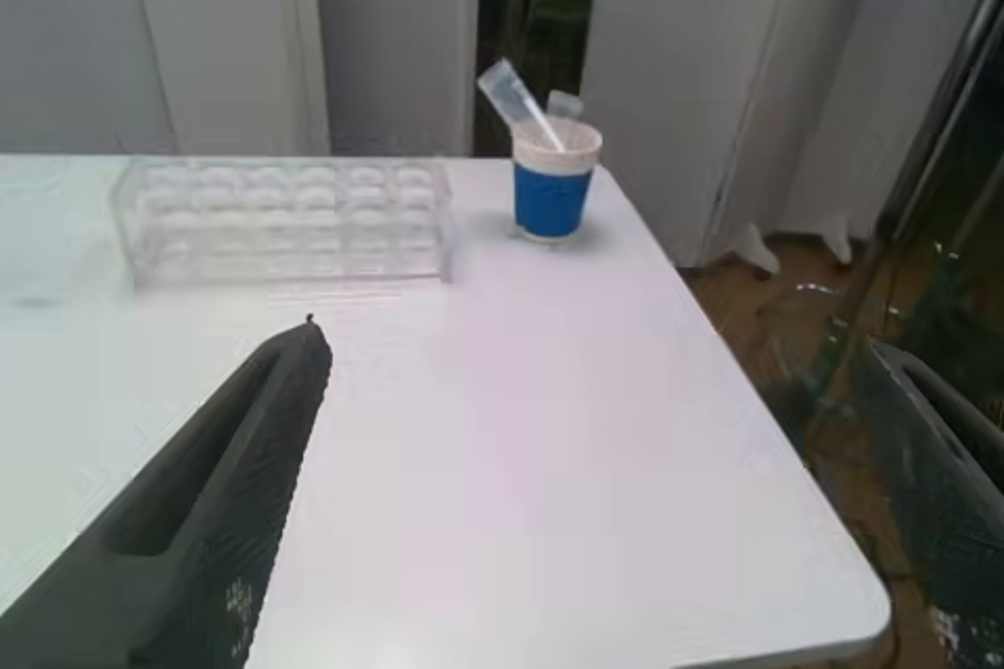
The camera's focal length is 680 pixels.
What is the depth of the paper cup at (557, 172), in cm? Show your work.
Real size ≈ 10.3 cm
Opposite edges: (557, 120), (557, 241)
Size in the image = 241 − 120 = 121 px
Distance from the camera = focal length × real size / size in the image = 680 × 10.3 / 121 = 57.9 cm
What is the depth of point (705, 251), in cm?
187.2
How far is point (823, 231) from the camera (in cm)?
211.3
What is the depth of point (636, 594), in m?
0.35
